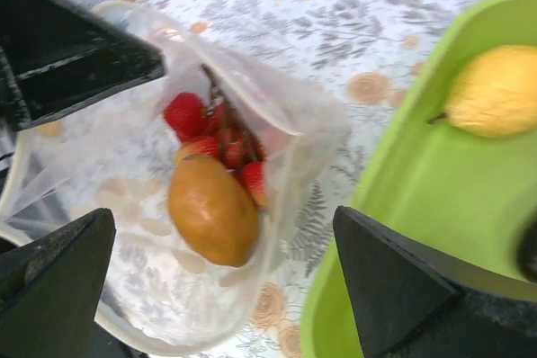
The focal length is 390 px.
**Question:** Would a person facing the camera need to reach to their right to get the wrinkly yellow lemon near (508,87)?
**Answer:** no

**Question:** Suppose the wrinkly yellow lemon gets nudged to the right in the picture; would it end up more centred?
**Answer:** no

